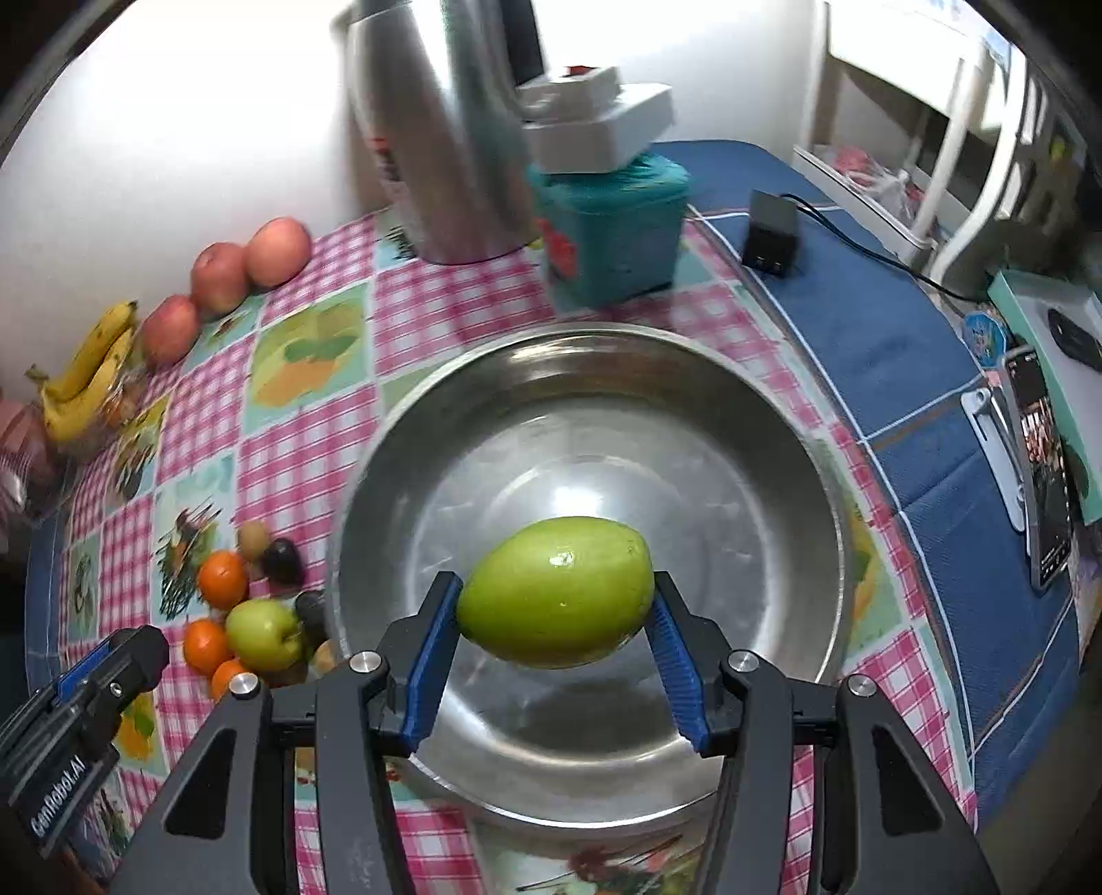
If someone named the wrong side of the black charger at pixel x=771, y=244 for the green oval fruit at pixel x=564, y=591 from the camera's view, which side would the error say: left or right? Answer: right
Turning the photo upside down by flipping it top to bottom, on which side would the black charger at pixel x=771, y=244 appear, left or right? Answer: right
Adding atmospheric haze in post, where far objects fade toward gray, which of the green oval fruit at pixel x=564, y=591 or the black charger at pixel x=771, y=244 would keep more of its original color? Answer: the green oval fruit
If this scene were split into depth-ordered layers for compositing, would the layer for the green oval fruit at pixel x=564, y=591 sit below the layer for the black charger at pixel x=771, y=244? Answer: no
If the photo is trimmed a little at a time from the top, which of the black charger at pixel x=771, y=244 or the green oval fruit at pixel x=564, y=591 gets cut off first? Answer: the black charger
